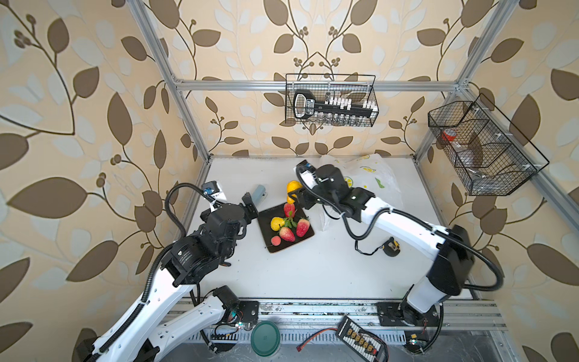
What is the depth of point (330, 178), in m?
0.577
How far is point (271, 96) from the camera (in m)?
0.982
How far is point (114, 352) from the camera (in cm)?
38.2
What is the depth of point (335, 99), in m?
0.825
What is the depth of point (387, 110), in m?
1.041
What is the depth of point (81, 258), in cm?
56.6
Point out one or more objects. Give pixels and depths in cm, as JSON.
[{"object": "pink fake peach", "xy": [276, 240], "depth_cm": 88.6}, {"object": "red cap plastic bottle", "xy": [463, 153], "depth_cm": 71.3}, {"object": "black connector board", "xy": [357, 338], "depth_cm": 69.5}, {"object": "red black cable", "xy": [313, 335], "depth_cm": 71.6}, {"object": "black tool set in basket", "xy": [305, 106], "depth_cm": 86.1}, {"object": "green round lid", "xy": [265, 338], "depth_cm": 62.5}]
